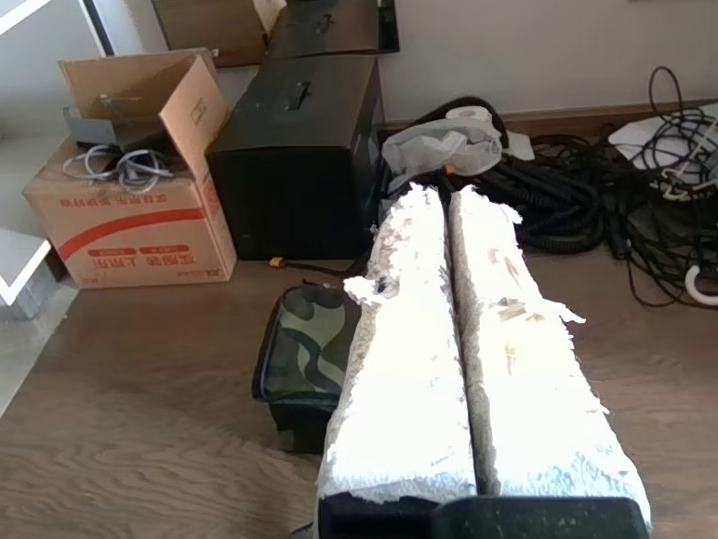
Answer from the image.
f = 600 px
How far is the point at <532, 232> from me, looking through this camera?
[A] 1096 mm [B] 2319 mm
A
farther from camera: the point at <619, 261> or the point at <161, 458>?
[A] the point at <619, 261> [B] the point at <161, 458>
A
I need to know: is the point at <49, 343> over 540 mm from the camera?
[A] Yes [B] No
A
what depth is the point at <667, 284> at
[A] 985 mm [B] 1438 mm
A
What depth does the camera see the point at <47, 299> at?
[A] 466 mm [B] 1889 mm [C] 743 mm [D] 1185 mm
D
